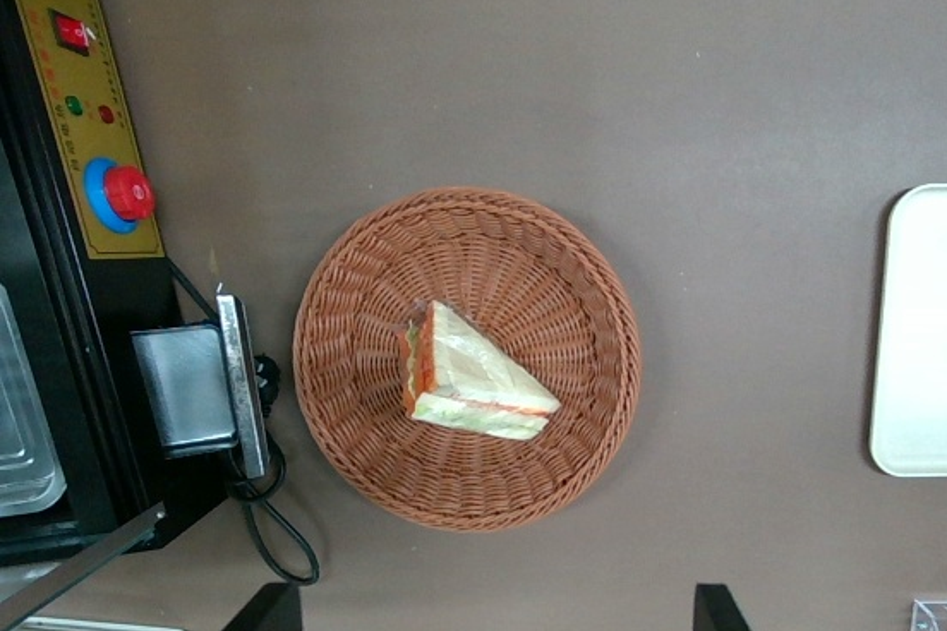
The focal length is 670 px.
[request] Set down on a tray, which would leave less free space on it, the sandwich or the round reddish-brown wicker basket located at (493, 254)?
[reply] The round reddish-brown wicker basket
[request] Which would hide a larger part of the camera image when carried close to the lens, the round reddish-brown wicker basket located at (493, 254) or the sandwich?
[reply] The round reddish-brown wicker basket
